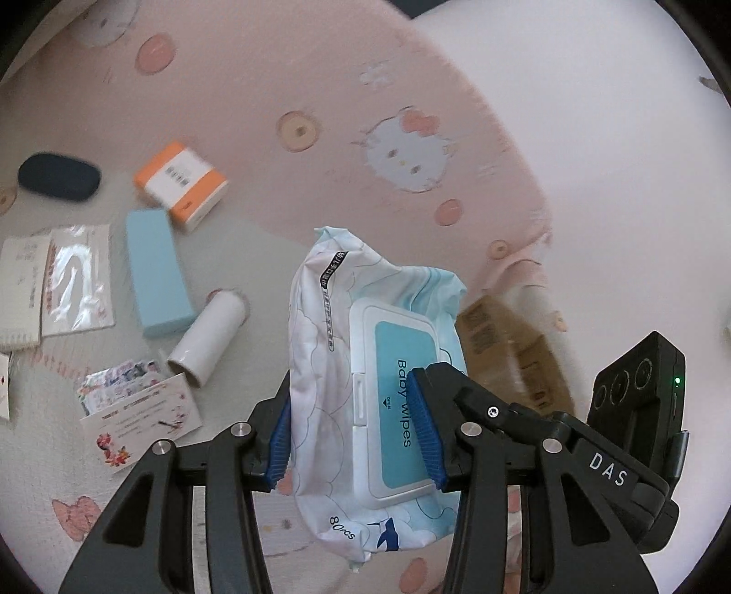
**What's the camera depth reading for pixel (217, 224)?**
35.2 cm

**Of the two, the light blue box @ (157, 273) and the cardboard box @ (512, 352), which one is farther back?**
The cardboard box

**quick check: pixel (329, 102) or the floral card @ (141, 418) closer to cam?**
The floral card @ (141, 418)

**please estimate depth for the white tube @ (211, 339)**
23.4 cm

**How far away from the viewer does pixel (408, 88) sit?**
34.0 cm

